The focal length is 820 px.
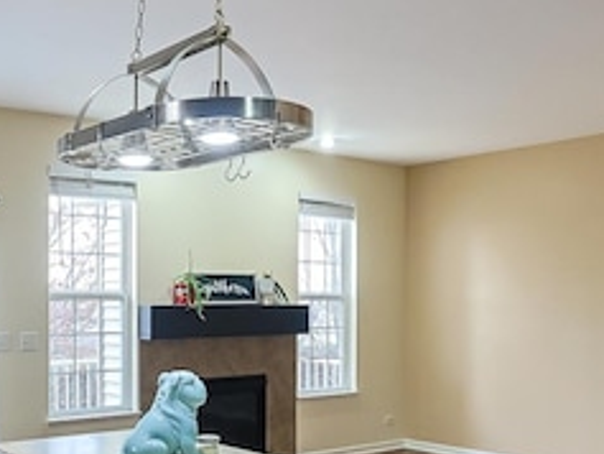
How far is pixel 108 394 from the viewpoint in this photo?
19.1ft

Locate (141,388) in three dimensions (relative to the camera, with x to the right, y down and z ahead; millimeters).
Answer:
(-1169, 1187, 5875)

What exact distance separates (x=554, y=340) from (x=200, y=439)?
471cm

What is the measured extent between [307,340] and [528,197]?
2225mm

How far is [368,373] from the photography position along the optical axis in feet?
24.5

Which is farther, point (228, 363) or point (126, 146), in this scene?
point (228, 363)

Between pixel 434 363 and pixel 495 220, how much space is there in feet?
4.75

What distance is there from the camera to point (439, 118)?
5.90m

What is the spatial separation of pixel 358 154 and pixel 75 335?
118 inches

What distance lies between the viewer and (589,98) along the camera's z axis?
536 centimetres

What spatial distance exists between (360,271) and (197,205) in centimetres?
185

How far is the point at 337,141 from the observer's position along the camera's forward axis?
6.77 metres

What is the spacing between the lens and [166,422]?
2.42 metres

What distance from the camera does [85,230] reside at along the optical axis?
584 centimetres

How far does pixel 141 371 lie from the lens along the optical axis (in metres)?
5.87

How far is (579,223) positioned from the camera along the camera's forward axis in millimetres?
6551

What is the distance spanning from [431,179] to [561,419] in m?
2.49

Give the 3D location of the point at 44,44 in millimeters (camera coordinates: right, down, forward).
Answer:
(-1282, -891, 4194)

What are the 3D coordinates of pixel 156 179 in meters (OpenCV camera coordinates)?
(-1.07, -0.33, 6.11)
